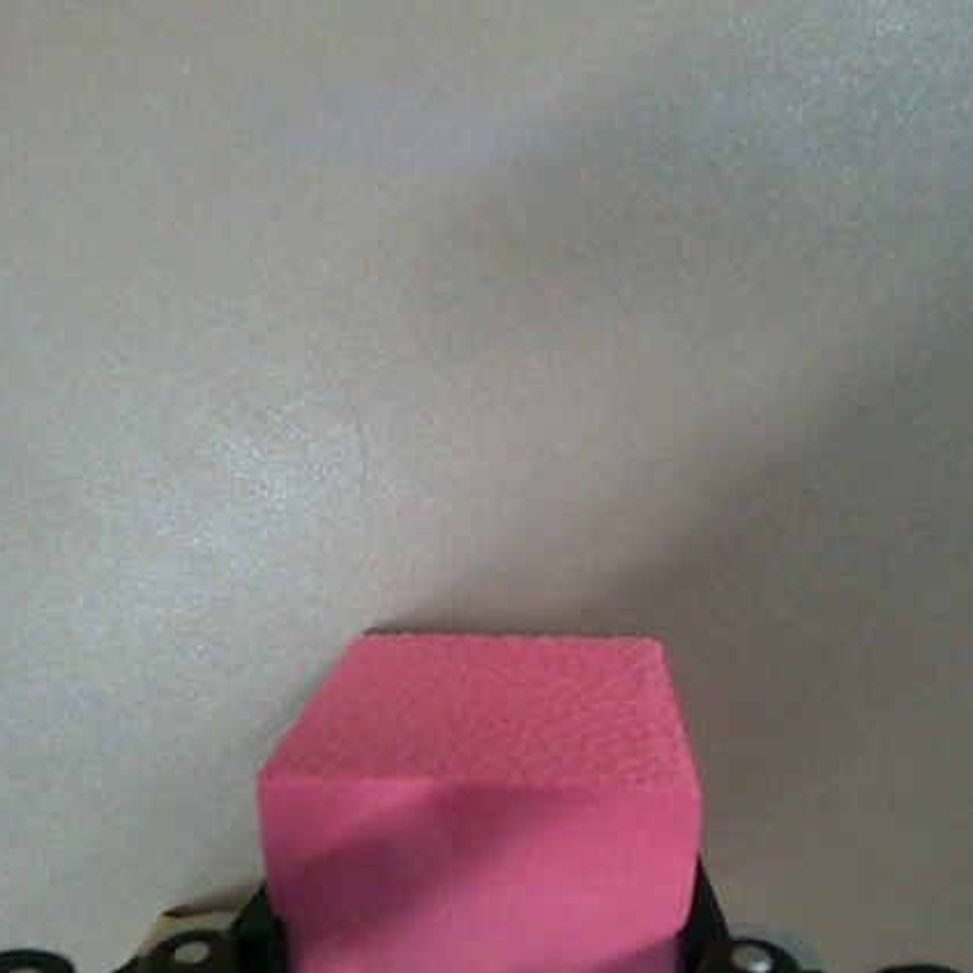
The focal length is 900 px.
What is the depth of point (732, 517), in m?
0.172
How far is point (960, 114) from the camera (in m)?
0.157
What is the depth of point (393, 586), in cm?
17.5
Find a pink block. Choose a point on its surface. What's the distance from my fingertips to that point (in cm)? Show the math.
Where the fingertips would meet: at (495, 901), depth ≈ 16.4 cm
Pink block: at (480, 805), depth ≈ 12.0 cm
Forward = object depth - fingertip depth = 12.0 - 16.4 = -4.4 cm
Right of the fingertips ≈ 0.1 cm
Down from the fingertips ≈ -3.0 cm
Total distance = √(forward² + right² + down²) = √((-4.4)² + 0.1² + (-3.0)²) = 5.3 cm
